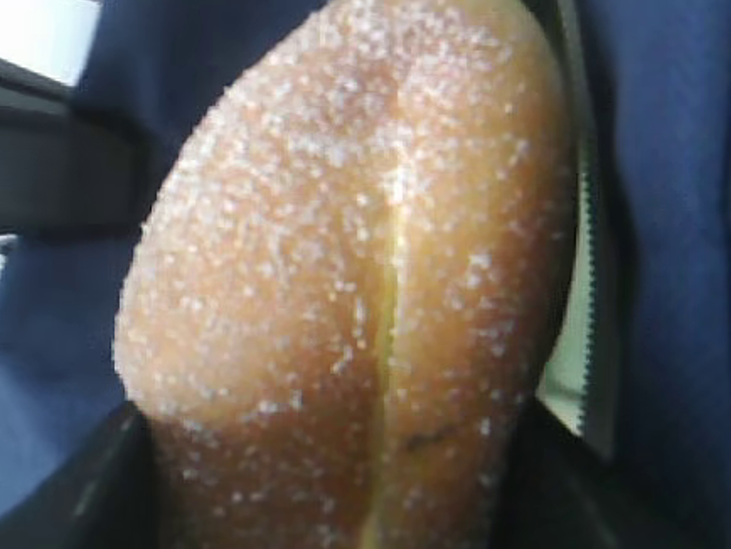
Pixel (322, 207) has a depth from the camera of 0.100 m.
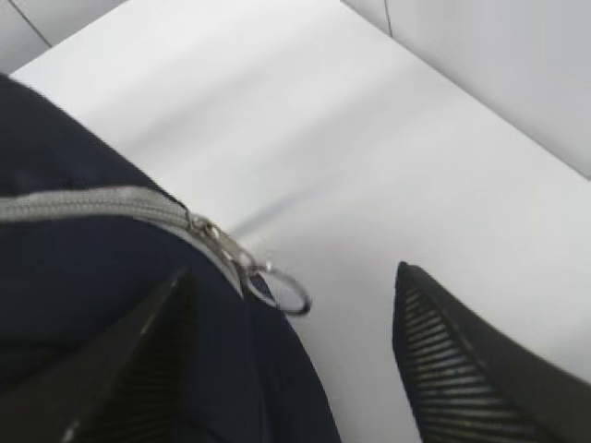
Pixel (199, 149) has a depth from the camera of 0.444 m.
